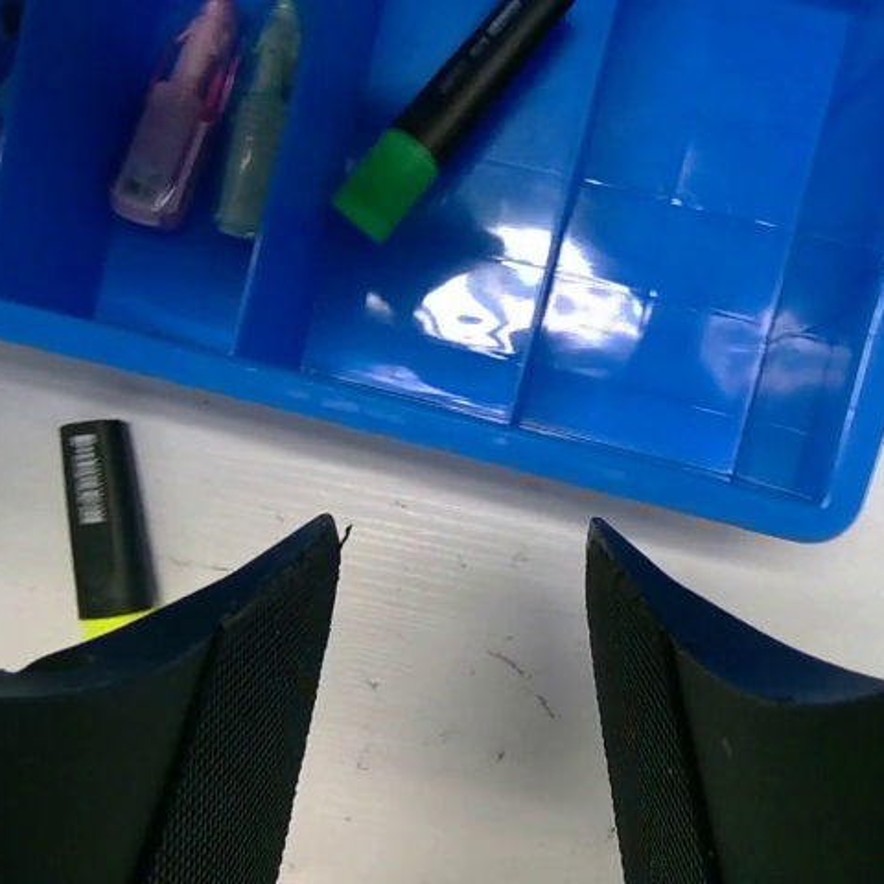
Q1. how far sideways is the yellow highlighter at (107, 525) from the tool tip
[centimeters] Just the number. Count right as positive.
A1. -13.4

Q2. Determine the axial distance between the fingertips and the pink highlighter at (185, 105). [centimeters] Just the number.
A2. 16.8

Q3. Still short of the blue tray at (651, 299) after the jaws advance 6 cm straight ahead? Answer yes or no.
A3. Yes.

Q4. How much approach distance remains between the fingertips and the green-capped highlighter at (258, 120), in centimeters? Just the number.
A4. 16.2

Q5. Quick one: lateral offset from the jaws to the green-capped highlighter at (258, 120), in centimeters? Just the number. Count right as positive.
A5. -7.4

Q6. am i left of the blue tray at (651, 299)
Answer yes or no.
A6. Yes.

